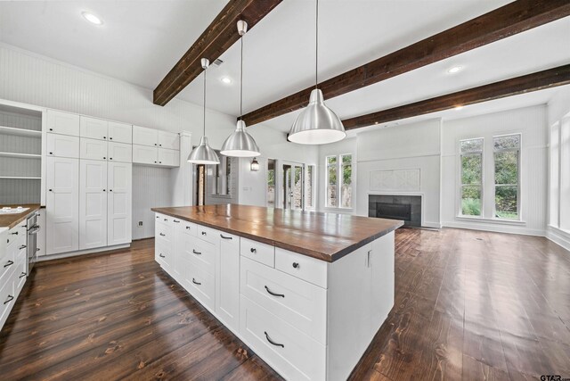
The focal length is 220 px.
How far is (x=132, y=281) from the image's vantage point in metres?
2.68

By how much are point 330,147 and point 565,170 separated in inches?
237

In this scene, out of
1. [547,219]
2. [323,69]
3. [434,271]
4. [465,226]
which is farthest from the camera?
[465,226]

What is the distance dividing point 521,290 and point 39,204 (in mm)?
6782

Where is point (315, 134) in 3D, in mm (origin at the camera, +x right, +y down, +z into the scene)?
(323, -590, 2266)

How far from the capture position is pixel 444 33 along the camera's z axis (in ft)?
9.07

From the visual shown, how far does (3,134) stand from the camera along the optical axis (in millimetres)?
3236

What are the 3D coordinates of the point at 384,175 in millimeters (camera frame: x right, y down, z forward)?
(3321, -506, 7207)

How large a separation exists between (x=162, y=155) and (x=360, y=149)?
6.20m

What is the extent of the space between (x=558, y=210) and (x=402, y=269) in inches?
176

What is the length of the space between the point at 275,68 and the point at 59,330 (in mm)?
4105

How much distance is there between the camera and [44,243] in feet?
10.7

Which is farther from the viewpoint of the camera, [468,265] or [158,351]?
[468,265]

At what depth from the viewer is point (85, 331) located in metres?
1.76

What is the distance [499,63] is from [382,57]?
1957 millimetres

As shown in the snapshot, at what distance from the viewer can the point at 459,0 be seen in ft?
7.56

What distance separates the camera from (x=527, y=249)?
413cm

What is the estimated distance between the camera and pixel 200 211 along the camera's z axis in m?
2.89

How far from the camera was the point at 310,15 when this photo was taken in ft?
8.27

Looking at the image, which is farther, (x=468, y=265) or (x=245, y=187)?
(x=245, y=187)

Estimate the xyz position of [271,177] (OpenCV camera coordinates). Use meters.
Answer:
(-0.48, -0.46, 7.42)

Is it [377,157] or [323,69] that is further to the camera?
[377,157]

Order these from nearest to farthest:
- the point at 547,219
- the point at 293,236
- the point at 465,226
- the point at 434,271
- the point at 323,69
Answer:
the point at 293,236, the point at 434,271, the point at 323,69, the point at 547,219, the point at 465,226
